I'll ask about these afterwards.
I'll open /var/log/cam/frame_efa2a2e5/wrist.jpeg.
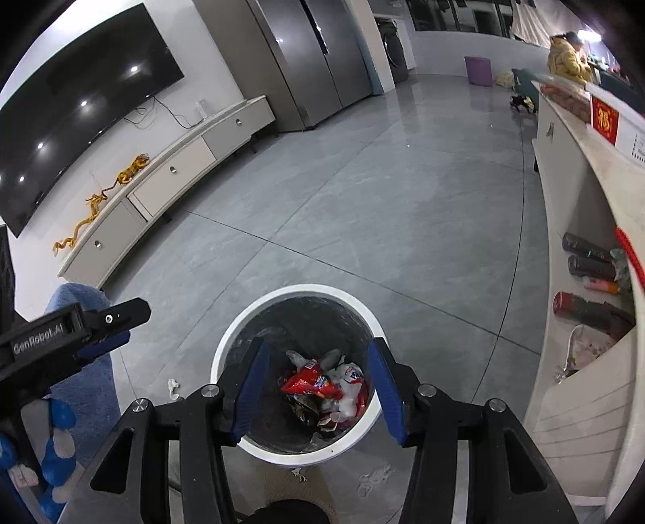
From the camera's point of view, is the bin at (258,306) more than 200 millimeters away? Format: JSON {"estimate": true}
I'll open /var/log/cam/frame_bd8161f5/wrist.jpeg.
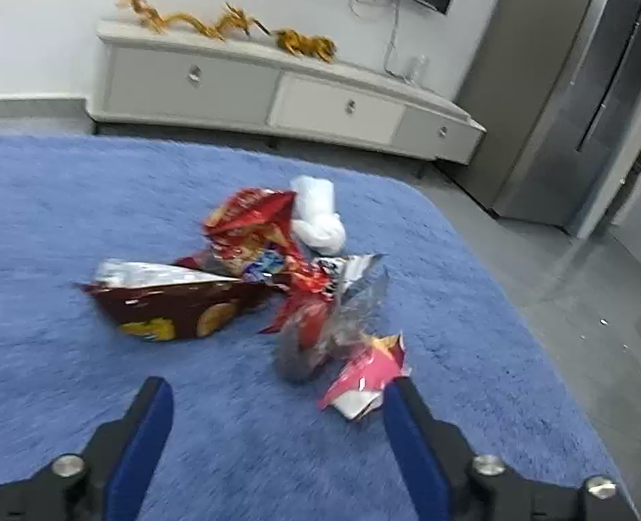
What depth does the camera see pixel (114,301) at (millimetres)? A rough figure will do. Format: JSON {"estimate_mm": 179}
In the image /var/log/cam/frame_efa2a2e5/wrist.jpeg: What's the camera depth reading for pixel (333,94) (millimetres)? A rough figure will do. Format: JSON {"estimate_mm": 1492}
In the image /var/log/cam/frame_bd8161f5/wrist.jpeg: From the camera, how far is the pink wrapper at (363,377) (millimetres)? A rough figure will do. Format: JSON {"estimate_mm": 210}
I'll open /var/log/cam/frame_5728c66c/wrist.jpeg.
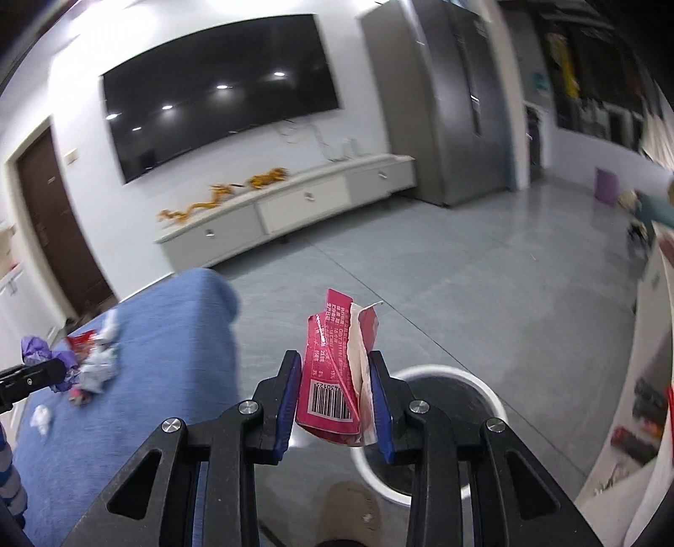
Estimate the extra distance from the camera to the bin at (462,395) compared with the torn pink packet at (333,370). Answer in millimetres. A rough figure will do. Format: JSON {"estimate_mm": 299}
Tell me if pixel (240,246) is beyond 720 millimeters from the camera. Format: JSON {"estimate": true}
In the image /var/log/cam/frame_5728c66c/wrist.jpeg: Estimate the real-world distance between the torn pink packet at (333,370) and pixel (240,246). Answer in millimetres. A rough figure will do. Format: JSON {"estimate_mm": 1501}
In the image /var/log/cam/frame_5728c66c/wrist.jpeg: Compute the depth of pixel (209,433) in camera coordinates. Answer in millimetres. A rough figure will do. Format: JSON {"estimate_mm": 67}
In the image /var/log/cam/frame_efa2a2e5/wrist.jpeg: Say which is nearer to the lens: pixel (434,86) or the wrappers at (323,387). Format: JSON {"estimate": "wrappers at (323,387)"}
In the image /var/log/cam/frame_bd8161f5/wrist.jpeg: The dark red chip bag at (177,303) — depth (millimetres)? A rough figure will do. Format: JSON {"estimate_mm": 203}
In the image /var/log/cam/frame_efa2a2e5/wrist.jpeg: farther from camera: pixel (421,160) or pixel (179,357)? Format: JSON {"estimate": "pixel (421,160)"}
